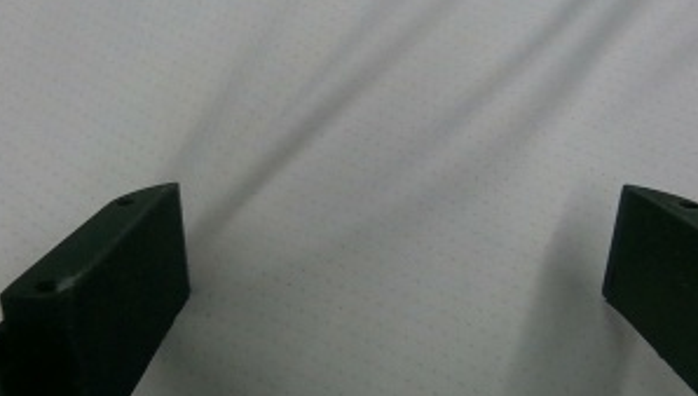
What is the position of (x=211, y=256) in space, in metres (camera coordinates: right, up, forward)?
(-0.029, -0.012, 0.110)

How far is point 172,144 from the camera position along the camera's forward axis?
117 millimetres

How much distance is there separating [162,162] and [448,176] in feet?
0.215

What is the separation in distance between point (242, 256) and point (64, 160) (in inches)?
1.88

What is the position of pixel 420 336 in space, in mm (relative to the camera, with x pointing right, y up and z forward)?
(15, -28, 106)

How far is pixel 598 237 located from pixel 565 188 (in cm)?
1.3

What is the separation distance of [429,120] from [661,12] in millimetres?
73

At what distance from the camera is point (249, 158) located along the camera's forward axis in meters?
0.116

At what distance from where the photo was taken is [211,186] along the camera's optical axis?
0.373ft

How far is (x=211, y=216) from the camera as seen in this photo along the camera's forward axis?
0.112 metres

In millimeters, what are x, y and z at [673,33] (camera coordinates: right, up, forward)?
(86, 44, 132)

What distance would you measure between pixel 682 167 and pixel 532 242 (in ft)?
0.141

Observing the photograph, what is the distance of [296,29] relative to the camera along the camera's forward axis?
0.420 ft

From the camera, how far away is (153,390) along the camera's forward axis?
0.333ft

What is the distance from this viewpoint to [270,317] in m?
0.107

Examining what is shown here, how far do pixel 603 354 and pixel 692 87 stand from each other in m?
0.073

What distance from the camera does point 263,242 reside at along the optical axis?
0.111 meters

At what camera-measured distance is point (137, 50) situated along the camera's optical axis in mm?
126
